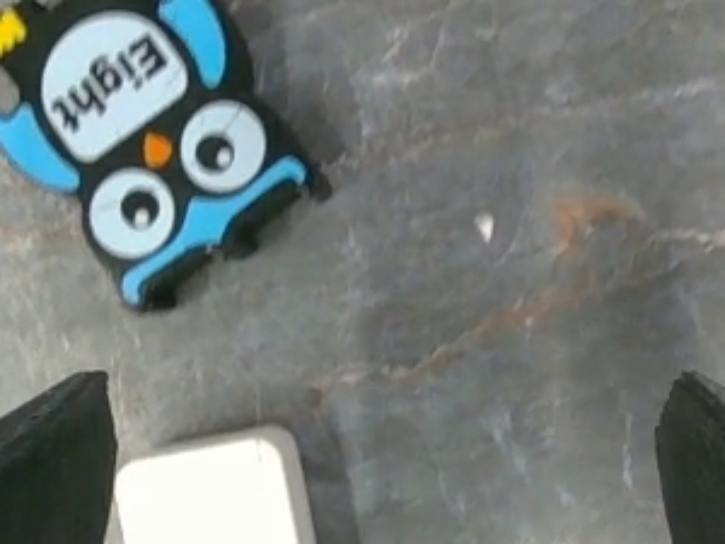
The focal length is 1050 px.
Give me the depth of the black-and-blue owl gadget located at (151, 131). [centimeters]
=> approx. 21.4 centimeters
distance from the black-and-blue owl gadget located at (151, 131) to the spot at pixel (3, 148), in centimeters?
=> approx. 3.1 centimeters
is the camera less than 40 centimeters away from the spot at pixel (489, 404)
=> yes
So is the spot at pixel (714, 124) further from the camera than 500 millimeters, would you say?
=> no
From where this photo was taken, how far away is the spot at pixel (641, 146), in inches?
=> approx. 8.8 inches
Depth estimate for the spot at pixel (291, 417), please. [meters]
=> approx. 0.229 meters
